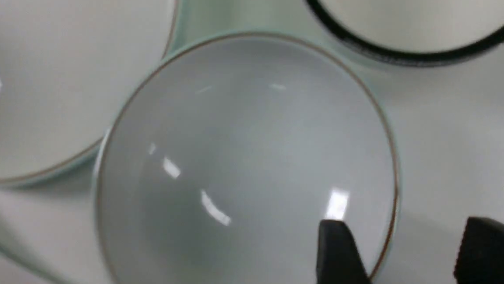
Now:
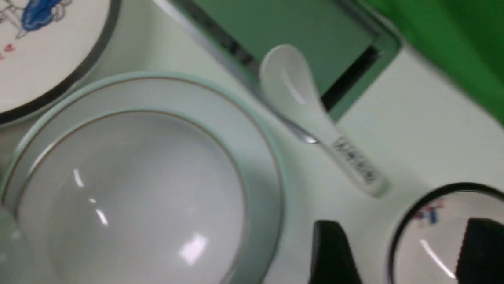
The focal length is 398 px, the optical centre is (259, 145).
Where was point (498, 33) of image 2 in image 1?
out of view
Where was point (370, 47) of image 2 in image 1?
out of view
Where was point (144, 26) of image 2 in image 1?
out of view
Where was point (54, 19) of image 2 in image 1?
out of view
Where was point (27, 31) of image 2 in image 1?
out of view
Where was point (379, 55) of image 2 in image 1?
out of view
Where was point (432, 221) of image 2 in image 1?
out of view
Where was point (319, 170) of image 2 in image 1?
out of view
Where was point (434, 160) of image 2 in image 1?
out of view
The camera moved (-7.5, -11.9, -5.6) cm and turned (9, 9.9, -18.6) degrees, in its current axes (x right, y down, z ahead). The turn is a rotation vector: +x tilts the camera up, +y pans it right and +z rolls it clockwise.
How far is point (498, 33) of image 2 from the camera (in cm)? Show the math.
Same point in image 1: out of view, so can't triangulate
Depth by eye ≈ 27.9 cm
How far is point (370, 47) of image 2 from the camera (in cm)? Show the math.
Same point in image 1: out of view, so can't triangulate
Depth by eye ≈ 32.3 cm
